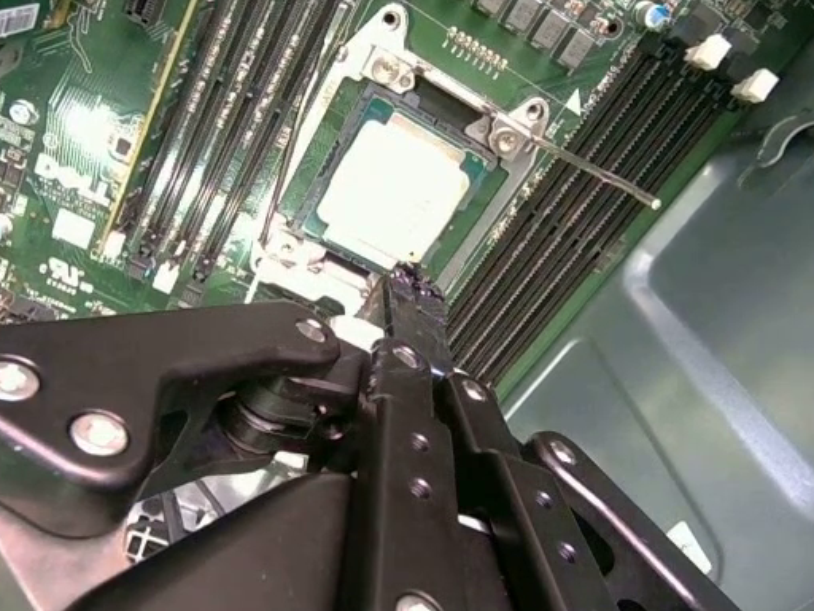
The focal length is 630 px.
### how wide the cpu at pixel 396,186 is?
Best guess: 1.7 in.

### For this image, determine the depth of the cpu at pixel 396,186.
It's about 8.4 in away.

